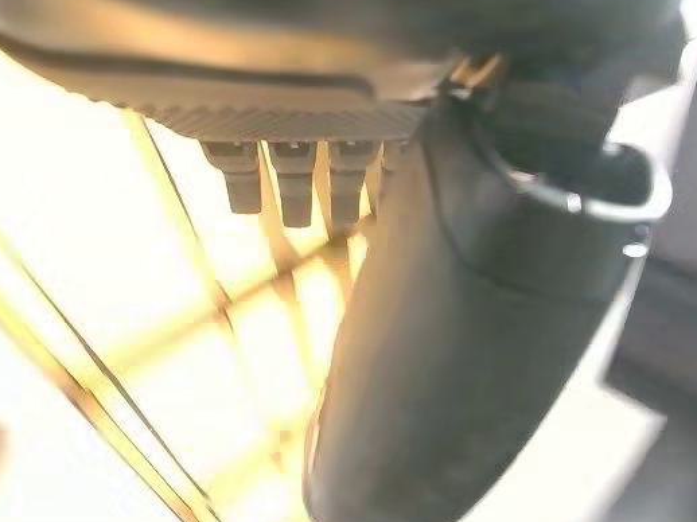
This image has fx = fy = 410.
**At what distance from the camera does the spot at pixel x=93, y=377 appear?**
Around 712 millimeters

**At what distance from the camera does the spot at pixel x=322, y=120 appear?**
Around 71 millimeters

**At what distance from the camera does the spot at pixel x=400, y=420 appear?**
Around 72 millimeters

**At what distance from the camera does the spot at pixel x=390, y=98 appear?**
Around 61 millimeters

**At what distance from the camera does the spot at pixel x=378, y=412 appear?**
Around 73 millimeters

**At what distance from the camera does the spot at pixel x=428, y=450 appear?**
Around 74 millimeters

